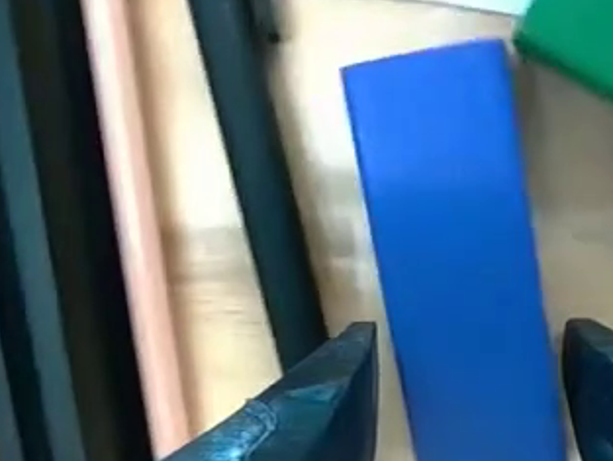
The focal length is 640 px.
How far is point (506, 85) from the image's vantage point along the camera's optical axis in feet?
0.282

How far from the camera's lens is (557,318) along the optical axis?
10.3 centimetres

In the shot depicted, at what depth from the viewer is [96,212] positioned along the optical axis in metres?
0.119

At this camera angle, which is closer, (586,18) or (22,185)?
(586,18)

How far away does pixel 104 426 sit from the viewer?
0.121 meters

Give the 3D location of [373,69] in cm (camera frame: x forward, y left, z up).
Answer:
(9.1, -1.0, 2.3)

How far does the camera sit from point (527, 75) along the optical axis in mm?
98

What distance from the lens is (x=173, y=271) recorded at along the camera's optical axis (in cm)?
12.7

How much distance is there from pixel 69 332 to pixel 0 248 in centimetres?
1.8

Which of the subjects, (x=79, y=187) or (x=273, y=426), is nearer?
(x=273, y=426)

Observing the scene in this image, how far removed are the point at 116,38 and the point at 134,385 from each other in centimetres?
6.2

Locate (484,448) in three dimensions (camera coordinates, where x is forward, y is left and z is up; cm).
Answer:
(9.5, -2.8, -3.4)

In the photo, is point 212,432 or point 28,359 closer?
point 212,432

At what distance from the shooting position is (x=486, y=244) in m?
0.090

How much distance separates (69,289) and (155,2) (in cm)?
5.1

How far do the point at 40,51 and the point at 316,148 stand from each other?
0.151 feet

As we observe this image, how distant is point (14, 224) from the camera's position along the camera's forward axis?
11.3 centimetres

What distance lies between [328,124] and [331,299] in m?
0.031

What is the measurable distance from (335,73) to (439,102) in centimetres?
2.6

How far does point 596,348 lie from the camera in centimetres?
8.6

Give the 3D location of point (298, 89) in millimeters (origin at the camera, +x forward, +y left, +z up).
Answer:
(112, 1, 24)
